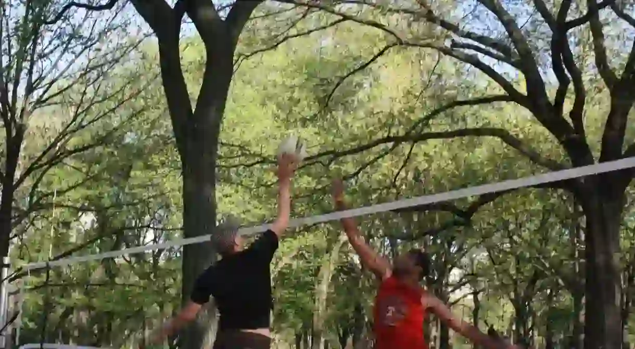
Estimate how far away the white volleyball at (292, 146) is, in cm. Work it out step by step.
Endpoints: (277, 153), (306, 153)
Real span ≈ 16.1 cm
Span in the image = 306 - 277 = 29 px
Focal length ≈ 820 px
Depth = focal length * real span / span in the image = 820 * 16.1 / 29 = 455.2 cm
